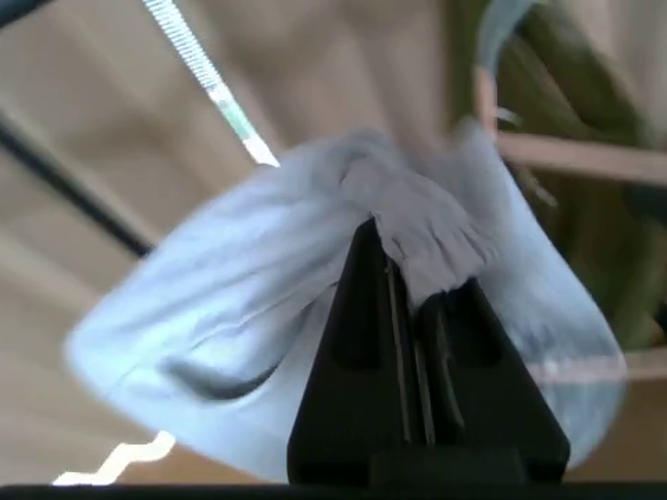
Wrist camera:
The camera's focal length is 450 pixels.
[request] What's the depth of pixel <275, 145> in this frame? Roughly is fine. Reply in plain English.
[reply] From where the picture was taken, pixel <275, 145> is about 683 mm away.
[request] How distant is pixel <275, 145> from pixel <120, 163>? Roughly is fine. Reply in plain English.
[reply] A straight line from pixel <120, 163> to pixel <275, 145> would be 211 mm long.
[request] Which is closer: pixel <653, 82>, pixel <50, 64>? Reply in plain English.
[reply] Of pixel <653, 82> and pixel <50, 64>, the camera is closer to pixel <50, 64>.
